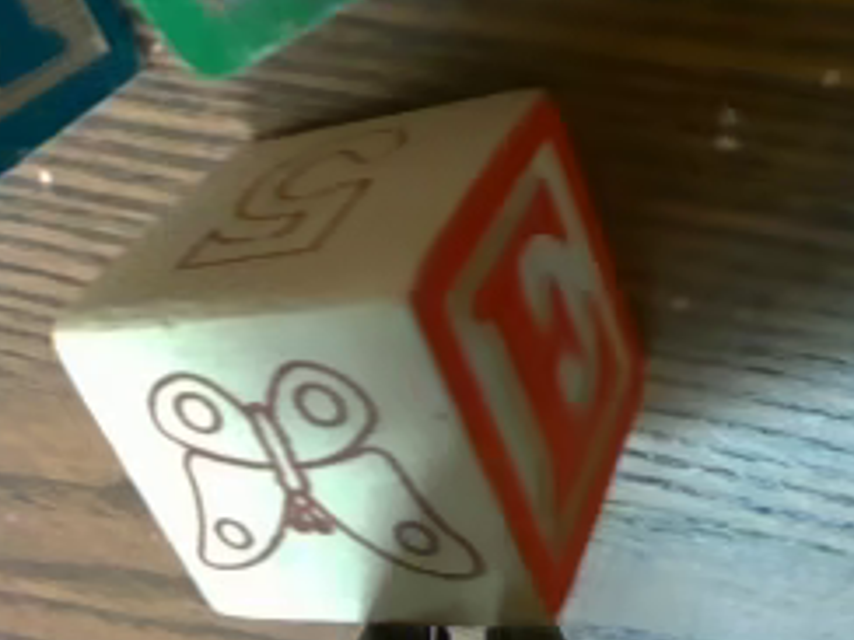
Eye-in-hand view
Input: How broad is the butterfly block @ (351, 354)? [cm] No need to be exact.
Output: 4cm.
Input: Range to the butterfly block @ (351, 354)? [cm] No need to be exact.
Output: 7cm.
